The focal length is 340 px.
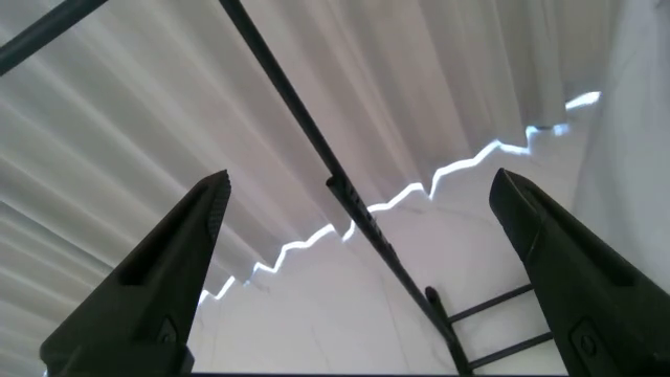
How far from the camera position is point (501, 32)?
3.589 ft

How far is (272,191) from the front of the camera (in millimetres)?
1386

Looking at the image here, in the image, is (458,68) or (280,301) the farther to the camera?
(280,301)

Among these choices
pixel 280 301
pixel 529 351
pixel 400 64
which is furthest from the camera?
pixel 280 301

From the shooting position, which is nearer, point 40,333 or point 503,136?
point 503,136

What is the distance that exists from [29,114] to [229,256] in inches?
34.17

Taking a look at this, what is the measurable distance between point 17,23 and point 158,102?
0.38 metres

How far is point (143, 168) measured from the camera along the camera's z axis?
3.996 ft

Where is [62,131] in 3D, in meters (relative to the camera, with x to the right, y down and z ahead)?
(-0.871, -0.190, 1.085)

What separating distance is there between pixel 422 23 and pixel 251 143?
2.327ft

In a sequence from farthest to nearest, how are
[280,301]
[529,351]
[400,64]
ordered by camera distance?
1. [280,301]
2. [400,64]
3. [529,351]

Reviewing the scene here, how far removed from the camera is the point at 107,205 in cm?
127.0

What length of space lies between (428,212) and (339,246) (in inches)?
15.87

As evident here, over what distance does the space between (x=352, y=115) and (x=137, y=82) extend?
71.5 centimetres

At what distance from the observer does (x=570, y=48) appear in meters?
1.17

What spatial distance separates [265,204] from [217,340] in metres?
0.62

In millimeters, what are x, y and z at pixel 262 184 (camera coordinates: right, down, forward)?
(-277, -21, 1361)

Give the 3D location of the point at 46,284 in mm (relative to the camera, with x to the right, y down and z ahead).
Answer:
(-1209, 400, 1424)

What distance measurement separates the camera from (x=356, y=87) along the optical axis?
118.7 cm

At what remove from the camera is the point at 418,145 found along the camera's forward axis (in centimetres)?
135.3

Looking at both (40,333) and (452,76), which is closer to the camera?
(452,76)

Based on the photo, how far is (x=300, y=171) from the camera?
133.9 centimetres

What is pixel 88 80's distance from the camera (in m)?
1.02
